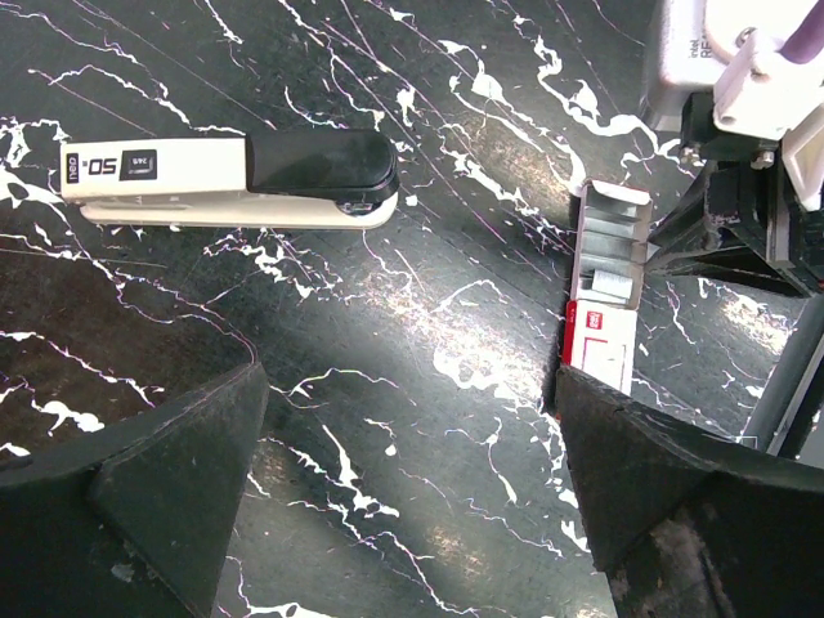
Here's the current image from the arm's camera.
- Longest side of the stapler — how long?
- Roughly 5.7 inches
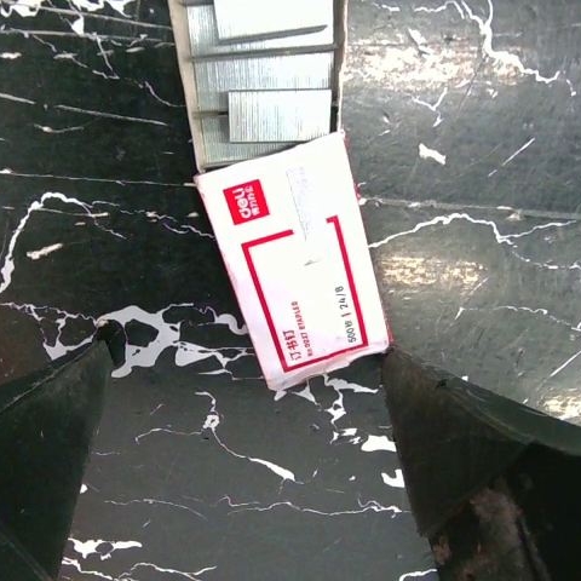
- Longest side of the red-and-white box — how long?
- Roughly 2.5 inches
